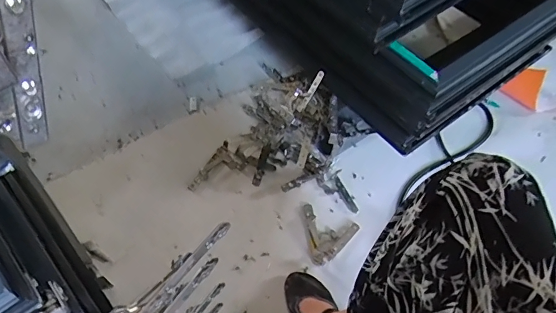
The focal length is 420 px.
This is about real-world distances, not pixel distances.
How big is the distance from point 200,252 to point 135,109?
0.835 metres

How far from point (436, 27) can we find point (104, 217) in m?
1.126

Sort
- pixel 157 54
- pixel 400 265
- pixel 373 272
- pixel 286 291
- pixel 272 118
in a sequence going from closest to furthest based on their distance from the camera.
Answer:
pixel 400 265
pixel 373 272
pixel 286 291
pixel 272 118
pixel 157 54

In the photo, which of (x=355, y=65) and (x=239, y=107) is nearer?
(x=355, y=65)

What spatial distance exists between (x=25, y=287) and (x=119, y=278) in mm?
602

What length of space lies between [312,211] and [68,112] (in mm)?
705

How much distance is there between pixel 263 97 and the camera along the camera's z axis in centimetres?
117.3

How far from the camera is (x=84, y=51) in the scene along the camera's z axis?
123.0cm

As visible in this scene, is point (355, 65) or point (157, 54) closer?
point (355, 65)

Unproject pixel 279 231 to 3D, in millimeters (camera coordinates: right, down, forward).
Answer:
(3, 173, 968)

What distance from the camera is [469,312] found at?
388mm

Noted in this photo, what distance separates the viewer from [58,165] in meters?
1.013

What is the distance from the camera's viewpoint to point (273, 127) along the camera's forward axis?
1.098 metres

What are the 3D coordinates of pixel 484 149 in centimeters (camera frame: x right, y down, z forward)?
(55.6, -1.7, 117.3)

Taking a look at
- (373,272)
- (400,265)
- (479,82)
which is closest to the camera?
(400,265)

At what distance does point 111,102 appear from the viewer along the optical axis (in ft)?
3.760

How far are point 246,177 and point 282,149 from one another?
0.118 metres

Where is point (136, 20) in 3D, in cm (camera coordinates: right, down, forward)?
(-42.5, -40.5, 127.2)

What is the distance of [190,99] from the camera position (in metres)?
1.188

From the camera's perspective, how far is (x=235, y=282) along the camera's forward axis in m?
0.874

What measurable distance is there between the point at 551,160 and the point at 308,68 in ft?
2.178

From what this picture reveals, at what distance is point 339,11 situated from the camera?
84.8 cm

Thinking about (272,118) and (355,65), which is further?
(272,118)
